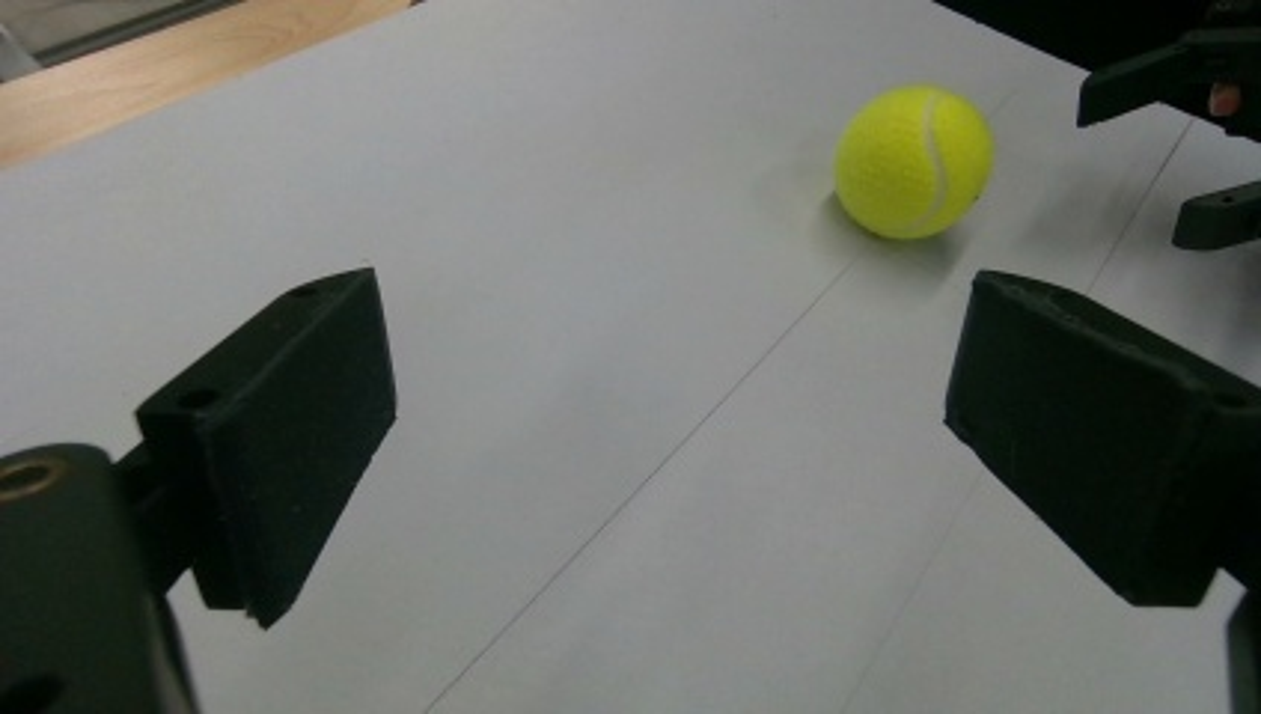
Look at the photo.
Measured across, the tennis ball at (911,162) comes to 64 millimetres.
